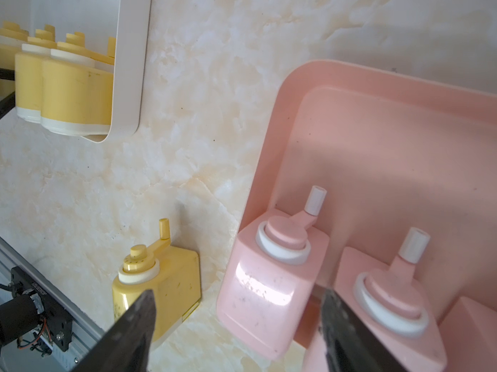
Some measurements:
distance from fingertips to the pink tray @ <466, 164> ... 17 centimeters
